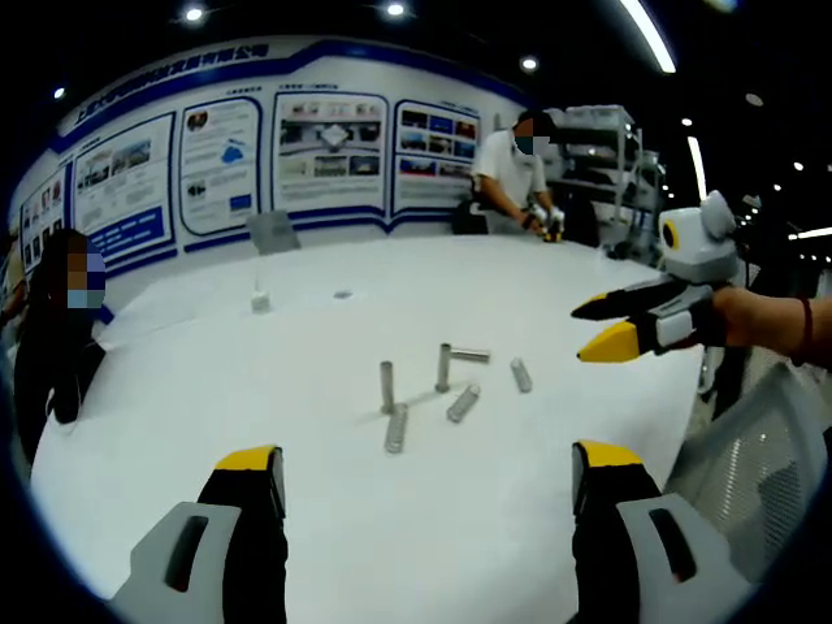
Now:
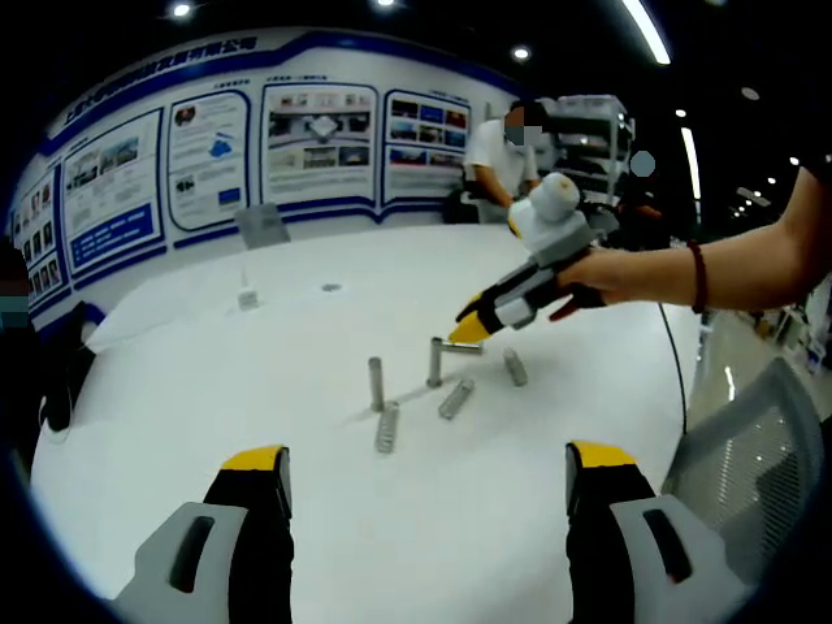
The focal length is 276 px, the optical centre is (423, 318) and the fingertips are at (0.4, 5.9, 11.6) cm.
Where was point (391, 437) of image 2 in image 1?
[401, 438]
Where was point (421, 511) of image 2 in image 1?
[428, 509]
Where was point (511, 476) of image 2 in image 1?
[517, 477]
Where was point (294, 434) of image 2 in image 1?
[300, 435]
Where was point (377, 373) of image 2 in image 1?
[388, 377]
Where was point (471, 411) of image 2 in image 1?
[478, 415]
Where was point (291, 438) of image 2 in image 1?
[295, 439]
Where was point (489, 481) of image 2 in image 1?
[495, 481]
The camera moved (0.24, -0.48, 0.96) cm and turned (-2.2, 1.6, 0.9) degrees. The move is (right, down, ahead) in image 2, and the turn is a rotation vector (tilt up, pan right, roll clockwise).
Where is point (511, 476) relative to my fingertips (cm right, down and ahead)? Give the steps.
Same point in image 1: (517, 477)
Lens distortion: too large to triangulate
Depth ≈ 19.3 cm
Right of the camera ≈ 7.3 cm
Down from the camera ≈ 13.0 cm
From the fingertips = (right, down, depth) - fingertips = (7.3, 13.0, 19.3) - (0.4, 5.9, 11.6) = (6.9, 7.1, 7.7) cm
Between the fingers? no
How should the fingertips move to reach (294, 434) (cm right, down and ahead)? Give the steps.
Same point in image 1: (300, 435)
Lens distortion: too large to triangulate
Depth ≈ 22.1 cm
Right of the camera ≈ -12.0 cm
Down from the camera ≈ 10.8 cm
From the fingertips = (right, down, depth) - fingertips = (-12.0, 10.8, 22.1) - (0.4, 5.9, 11.6) = (-12.4, 4.9, 10.5) cm
Between the fingers? no
